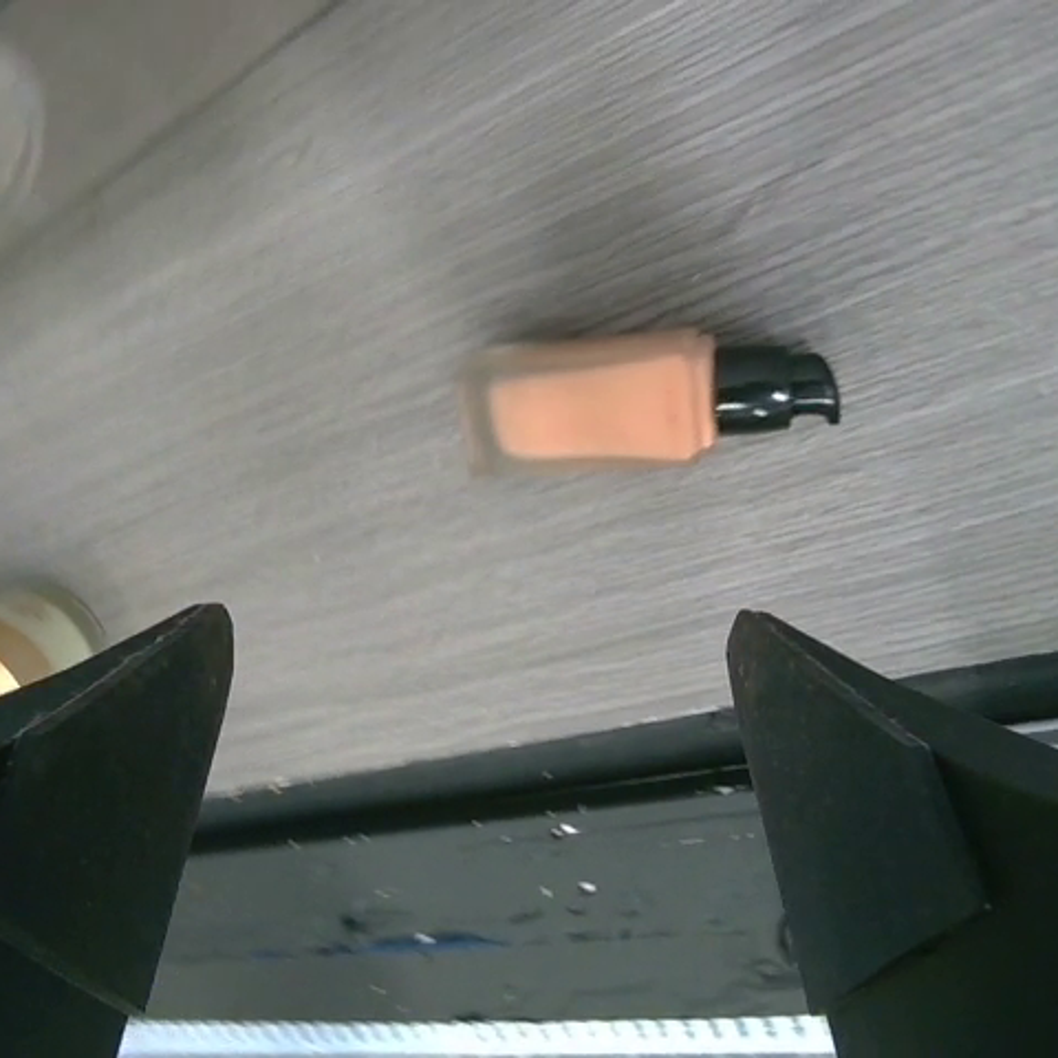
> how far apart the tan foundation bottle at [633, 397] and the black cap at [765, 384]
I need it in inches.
about 1.3 inches
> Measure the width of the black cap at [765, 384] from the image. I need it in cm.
about 2.1 centimetres
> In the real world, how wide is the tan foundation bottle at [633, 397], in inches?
about 1.3 inches
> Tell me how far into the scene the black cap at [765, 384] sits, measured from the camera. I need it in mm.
about 217 millimetres
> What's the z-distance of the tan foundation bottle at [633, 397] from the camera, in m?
about 0.224 metres
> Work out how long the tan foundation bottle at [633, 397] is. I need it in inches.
about 3.8 inches
